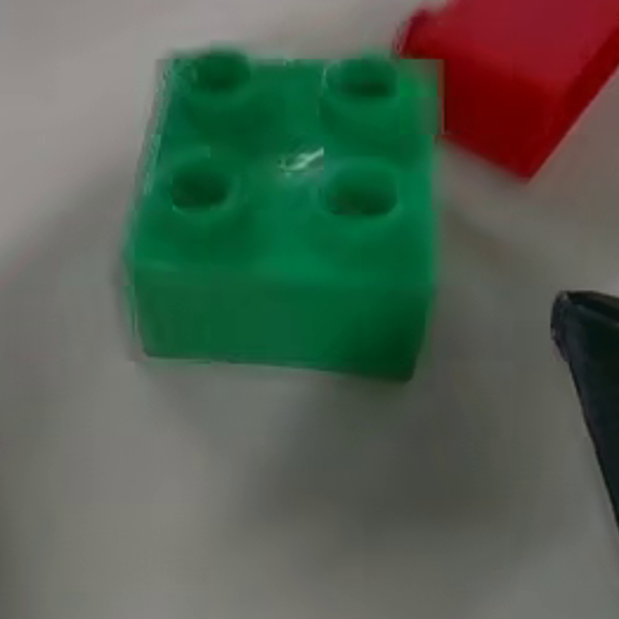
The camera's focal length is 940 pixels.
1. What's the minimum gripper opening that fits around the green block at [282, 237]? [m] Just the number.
0.031
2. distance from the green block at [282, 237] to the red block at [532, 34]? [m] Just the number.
0.045
